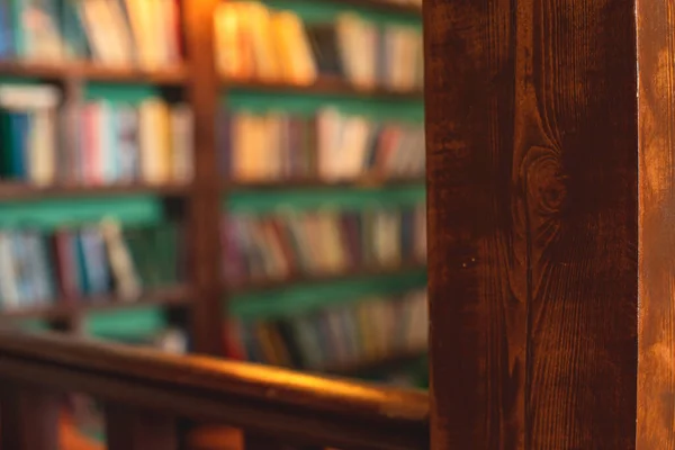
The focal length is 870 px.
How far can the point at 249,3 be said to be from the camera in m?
3.13

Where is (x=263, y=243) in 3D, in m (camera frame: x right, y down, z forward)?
(-0.27, 0.07, 3.15)

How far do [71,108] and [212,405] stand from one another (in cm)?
188

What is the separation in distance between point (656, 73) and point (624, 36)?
43mm

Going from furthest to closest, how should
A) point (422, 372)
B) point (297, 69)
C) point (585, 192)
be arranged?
point (422, 372), point (297, 69), point (585, 192)

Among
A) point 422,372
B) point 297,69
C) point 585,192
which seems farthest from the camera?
point 422,372

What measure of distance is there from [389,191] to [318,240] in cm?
68

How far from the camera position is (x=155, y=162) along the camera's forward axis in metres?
2.81

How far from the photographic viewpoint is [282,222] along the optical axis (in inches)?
127

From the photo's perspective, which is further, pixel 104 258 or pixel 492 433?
pixel 104 258

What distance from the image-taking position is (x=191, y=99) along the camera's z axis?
2.90 m

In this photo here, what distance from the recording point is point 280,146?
3.17m

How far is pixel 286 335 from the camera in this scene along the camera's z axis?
3250mm

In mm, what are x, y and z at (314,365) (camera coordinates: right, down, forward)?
(-87, 528, 3279)

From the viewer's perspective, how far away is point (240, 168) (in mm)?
3059

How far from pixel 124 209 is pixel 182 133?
0.37 meters

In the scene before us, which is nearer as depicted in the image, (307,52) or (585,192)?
(585,192)

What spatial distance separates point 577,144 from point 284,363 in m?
2.67

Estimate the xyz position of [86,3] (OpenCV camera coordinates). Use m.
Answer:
(-0.75, -0.66, 2.59)

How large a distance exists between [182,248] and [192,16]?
2.51 feet

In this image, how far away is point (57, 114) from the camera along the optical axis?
8.45 feet

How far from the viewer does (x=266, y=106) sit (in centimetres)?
342

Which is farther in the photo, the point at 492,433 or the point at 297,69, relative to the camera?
the point at 297,69
